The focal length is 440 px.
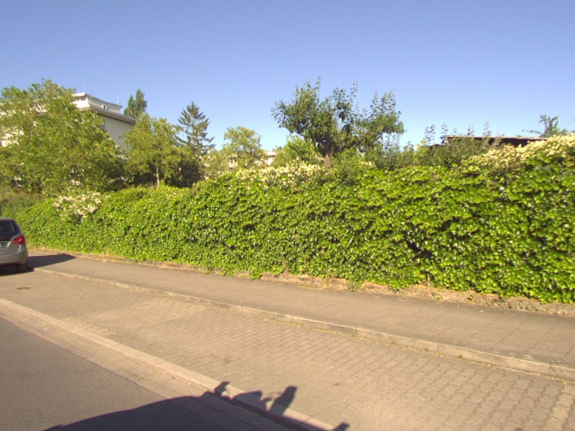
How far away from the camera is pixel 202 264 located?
1021 centimetres

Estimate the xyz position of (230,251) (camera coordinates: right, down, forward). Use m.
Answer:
(-1.28, 0.78, 9.90)

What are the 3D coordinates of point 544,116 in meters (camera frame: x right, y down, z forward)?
(15.88, -5.94, 27.80)

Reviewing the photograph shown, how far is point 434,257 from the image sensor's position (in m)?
6.85

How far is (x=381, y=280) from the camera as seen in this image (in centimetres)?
728

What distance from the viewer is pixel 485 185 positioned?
6.02 metres

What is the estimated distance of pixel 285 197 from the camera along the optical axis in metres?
8.34

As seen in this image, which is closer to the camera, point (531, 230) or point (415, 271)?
point (531, 230)

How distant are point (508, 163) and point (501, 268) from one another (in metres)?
1.48

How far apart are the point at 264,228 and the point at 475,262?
13.2 ft

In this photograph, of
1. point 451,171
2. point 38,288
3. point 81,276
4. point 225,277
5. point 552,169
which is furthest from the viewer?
point 81,276

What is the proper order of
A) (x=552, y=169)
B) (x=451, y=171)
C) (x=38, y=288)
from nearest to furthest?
(x=552, y=169) → (x=451, y=171) → (x=38, y=288)

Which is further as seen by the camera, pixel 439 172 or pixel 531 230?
pixel 439 172

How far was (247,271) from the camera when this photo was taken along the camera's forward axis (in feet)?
30.2

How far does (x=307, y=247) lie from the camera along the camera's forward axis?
821 centimetres

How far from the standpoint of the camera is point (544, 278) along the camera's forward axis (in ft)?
18.7

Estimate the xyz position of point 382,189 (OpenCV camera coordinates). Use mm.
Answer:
(1456, -389, 6814)

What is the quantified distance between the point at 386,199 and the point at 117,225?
943cm

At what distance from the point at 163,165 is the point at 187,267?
5132 cm

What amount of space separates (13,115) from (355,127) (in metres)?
44.6

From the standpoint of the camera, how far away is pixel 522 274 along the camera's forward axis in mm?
5738

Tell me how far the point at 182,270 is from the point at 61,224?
29.3 feet
